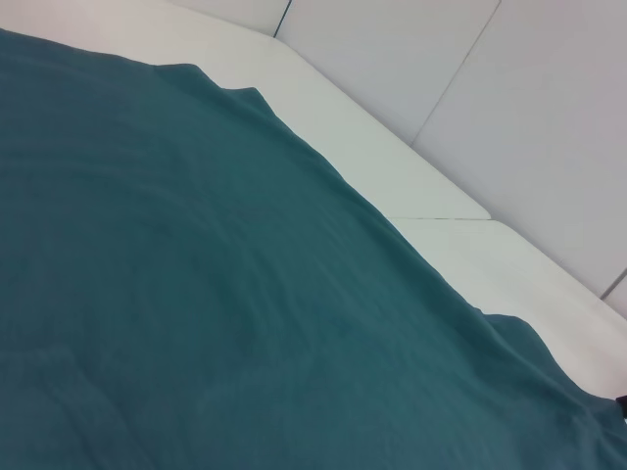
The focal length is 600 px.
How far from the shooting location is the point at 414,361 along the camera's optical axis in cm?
44.4

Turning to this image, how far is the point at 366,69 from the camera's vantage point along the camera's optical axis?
3.362 ft

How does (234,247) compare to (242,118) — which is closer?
(234,247)

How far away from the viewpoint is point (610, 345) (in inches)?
26.49

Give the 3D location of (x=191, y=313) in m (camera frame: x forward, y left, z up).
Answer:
(0.367, 0.071, -0.046)

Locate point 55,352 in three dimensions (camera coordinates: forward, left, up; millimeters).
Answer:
(293, 122, -56)

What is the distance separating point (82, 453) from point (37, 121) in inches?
11.77

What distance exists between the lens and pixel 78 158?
0.453 meters

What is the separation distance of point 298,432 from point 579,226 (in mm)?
630

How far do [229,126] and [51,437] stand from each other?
0.444 meters

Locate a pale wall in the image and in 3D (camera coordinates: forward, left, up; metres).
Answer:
(508, 117), at (0.873, -0.294, 0.176)

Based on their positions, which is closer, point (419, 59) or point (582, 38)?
point (582, 38)

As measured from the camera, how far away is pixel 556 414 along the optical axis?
461 mm

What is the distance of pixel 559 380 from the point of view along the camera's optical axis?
0.513m

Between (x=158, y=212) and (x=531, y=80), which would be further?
(x=531, y=80)

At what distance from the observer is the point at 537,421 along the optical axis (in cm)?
44.9

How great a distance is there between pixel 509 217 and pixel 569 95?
0.185 metres

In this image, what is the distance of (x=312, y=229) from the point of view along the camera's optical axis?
1.774 ft
